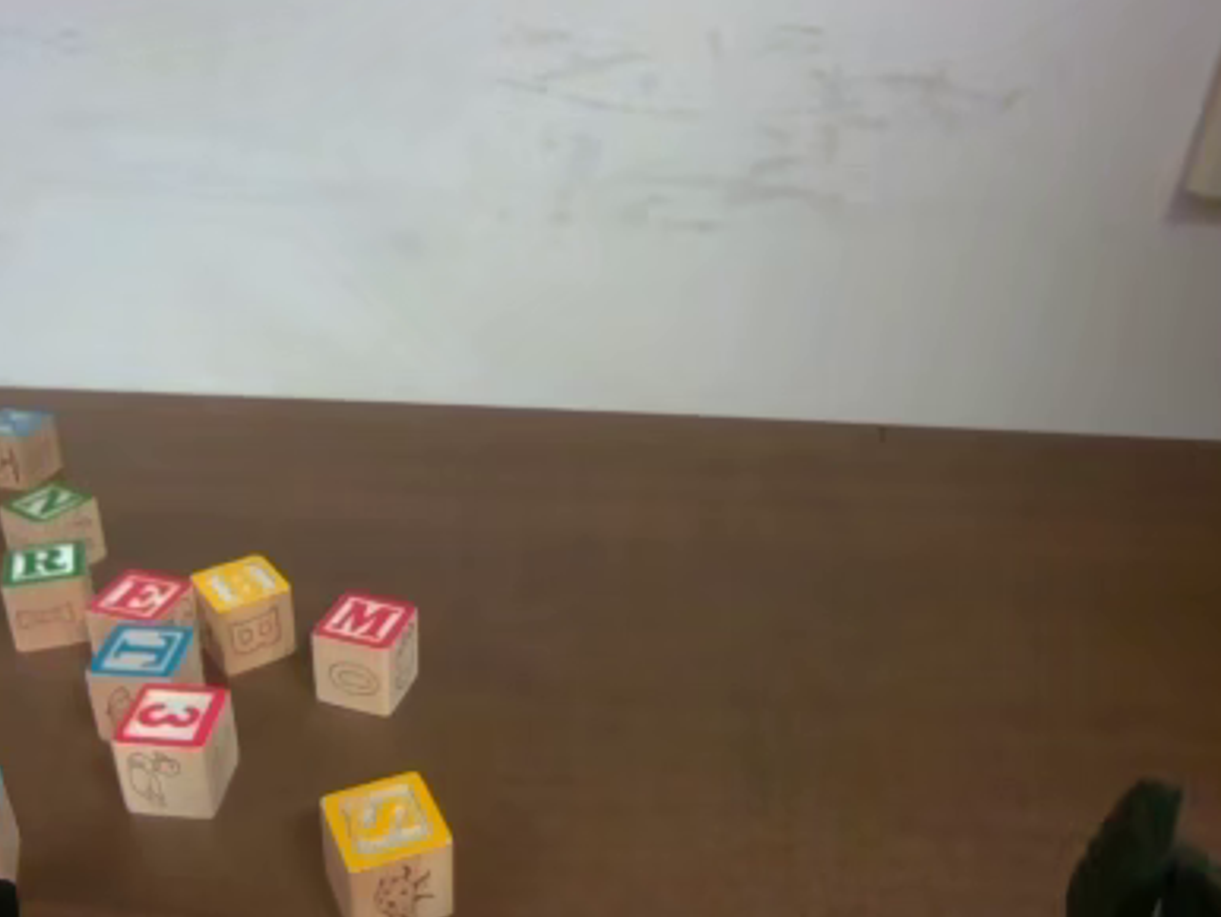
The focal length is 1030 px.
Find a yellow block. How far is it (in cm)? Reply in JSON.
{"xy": [387, 826], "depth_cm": 29.0}
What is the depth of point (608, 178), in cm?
56.3
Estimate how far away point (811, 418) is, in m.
0.630
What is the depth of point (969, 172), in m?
0.551
